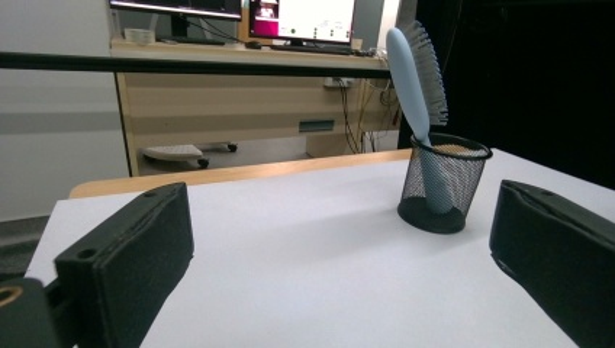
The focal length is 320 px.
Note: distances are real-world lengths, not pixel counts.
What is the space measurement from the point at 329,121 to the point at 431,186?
55.89 inches

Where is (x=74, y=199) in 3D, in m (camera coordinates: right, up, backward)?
(-0.273, -0.029, -0.365)

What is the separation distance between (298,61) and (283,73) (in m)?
0.339

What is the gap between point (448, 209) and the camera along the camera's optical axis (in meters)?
0.357

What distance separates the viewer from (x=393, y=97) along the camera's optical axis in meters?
1.837

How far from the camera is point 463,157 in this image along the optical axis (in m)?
0.327

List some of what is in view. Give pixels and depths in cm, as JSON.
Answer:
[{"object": "cup", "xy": [444, 183], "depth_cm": 34.5}]

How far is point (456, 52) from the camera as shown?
1467 mm

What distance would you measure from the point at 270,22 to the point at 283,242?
1654 mm

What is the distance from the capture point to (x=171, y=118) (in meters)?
1.374

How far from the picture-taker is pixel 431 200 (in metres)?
0.359

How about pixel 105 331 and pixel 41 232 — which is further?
pixel 41 232

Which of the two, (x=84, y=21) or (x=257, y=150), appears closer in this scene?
(x=84, y=21)

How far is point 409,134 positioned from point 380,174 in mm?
1179

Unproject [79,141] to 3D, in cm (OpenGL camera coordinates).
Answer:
(-88.8, 12.7, -120.9)

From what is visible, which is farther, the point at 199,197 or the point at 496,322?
the point at 199,197

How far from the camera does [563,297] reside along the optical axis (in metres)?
0.070

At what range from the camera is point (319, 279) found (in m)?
0.280
